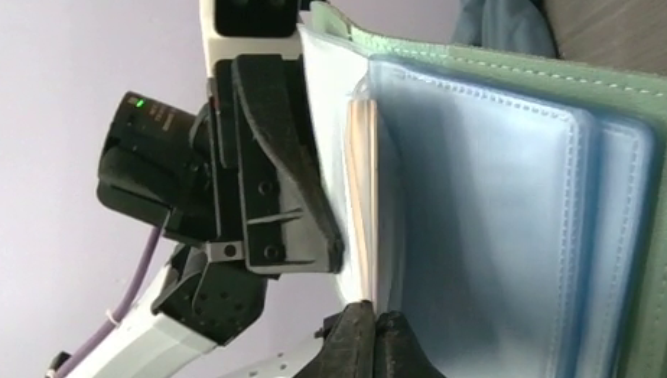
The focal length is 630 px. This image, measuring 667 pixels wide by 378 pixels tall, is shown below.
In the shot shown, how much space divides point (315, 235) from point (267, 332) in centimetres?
57.4

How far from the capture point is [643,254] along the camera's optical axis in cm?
9.5

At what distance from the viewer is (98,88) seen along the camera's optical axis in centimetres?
77.7

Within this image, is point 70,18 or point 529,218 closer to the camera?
point 529,218

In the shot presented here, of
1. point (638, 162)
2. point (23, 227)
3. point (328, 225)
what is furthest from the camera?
point (23, 227)

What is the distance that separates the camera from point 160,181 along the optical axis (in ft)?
1.19

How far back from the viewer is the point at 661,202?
93 mm

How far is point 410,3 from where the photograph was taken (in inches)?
31.54

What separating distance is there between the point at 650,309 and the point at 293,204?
0.585 feet

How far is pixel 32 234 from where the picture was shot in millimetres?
769

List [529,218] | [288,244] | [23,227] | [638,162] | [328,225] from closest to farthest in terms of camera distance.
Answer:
[638,162] → [529,218] → [328,225] → [288,244] → [23,227]

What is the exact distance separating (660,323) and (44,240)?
0.78 m

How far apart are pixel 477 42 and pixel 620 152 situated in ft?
1.64

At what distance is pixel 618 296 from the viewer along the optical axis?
99 millimetres

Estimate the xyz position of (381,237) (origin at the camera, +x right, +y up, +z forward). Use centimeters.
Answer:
(1.2, -1.2, 14.6)

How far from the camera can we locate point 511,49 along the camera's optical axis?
502 millimetres

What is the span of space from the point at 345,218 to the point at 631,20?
246mm

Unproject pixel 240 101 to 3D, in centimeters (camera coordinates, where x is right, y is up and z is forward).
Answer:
(-4.0, 3.8, 28.5)

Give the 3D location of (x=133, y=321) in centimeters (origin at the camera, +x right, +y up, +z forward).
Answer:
(-13.7, -9.2, 43.8)

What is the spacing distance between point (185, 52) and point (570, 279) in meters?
0.73

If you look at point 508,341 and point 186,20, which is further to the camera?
point 186,20

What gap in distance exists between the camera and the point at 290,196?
10.50 inches

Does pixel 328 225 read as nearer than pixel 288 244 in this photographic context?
Yes
